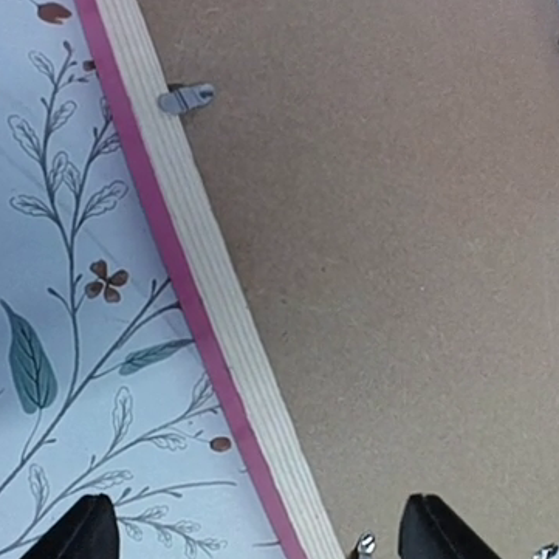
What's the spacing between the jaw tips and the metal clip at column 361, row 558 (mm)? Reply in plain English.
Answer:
The Euclidean distance from the gripper fingertips to the metal clip at column 361, row 558 is 123 millimetres.
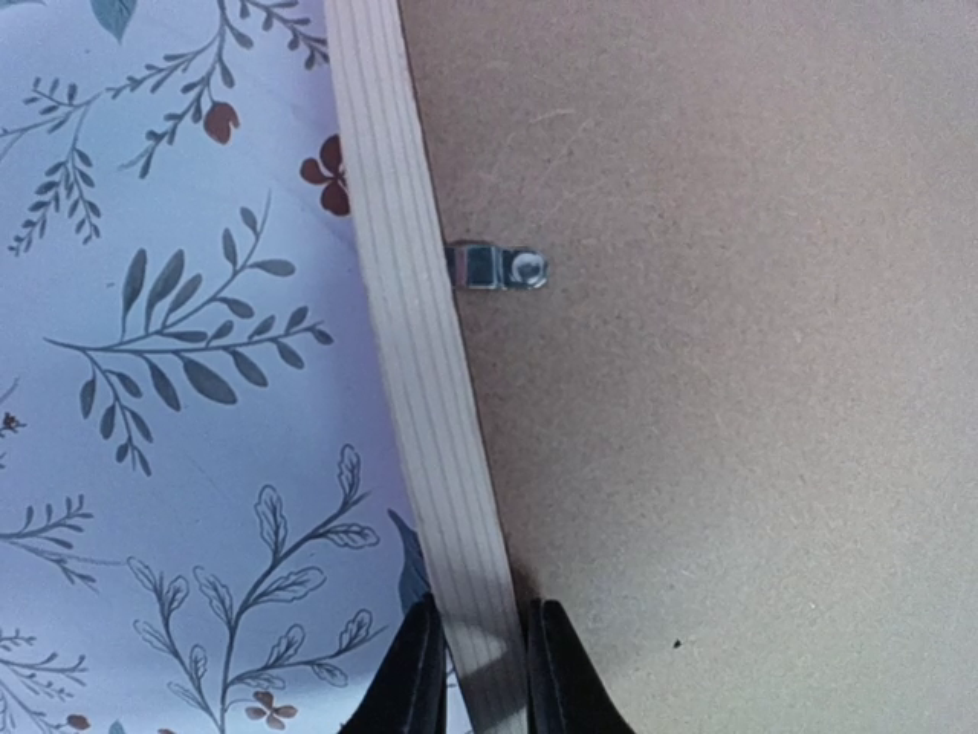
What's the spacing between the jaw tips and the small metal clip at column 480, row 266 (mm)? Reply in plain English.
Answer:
The Euclidean distance from the gripper fingertips to the small metal clip at column 480, row 266 is 69 millimetres.
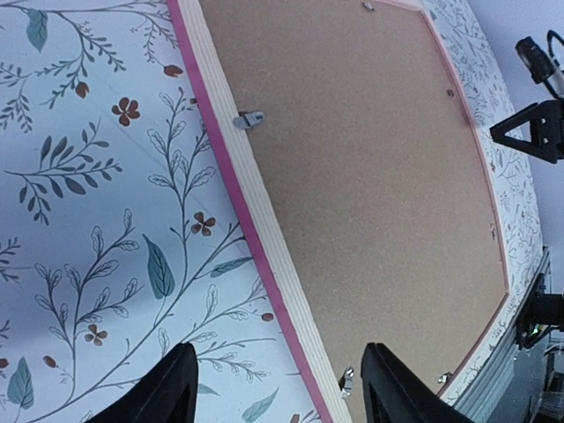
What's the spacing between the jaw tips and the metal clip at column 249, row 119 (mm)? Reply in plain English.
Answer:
The Euclidean distance from the gripper fingertips to the metal clip at column 249, row 119 is 127 millimetres.
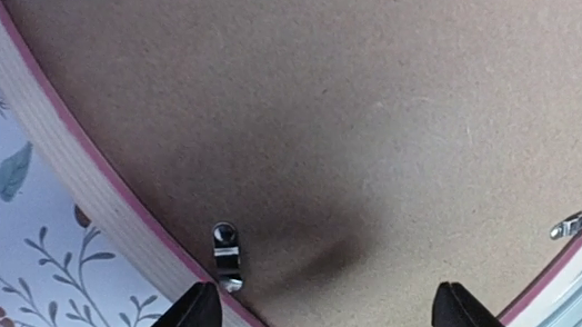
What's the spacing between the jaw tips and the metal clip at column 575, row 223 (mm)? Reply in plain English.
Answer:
The Euclidean distance from the gripper fingertips to the metal clip at column 575, row 223 is 122 millimetres.
